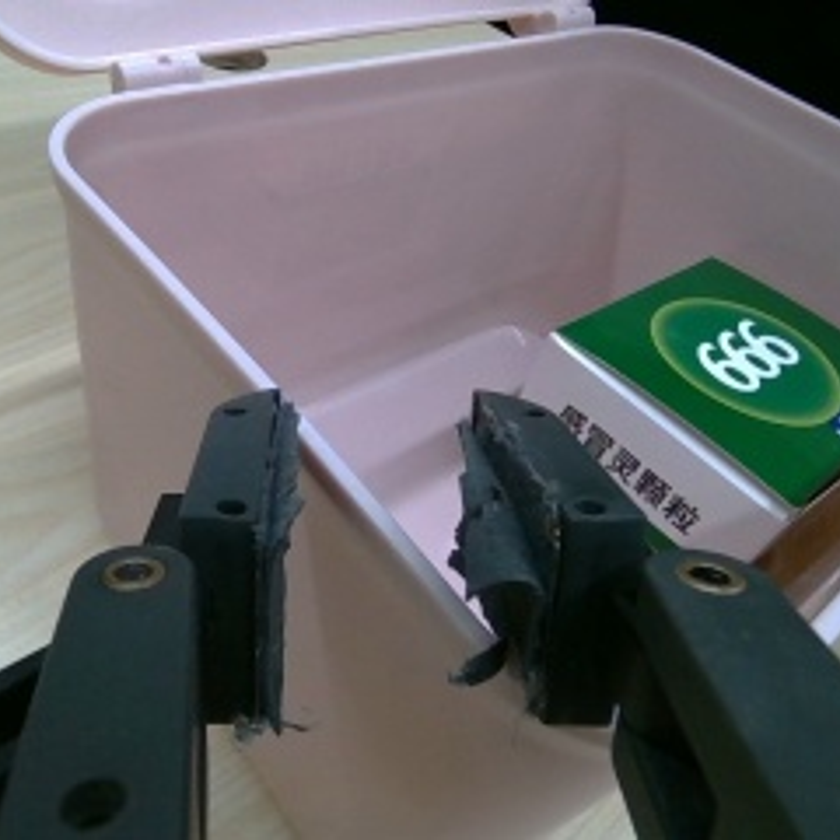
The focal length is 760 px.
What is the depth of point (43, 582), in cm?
22.1
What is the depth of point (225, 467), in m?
0.082
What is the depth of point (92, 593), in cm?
6.6
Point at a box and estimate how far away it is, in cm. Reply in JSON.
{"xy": [729, 404], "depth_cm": 19.8}
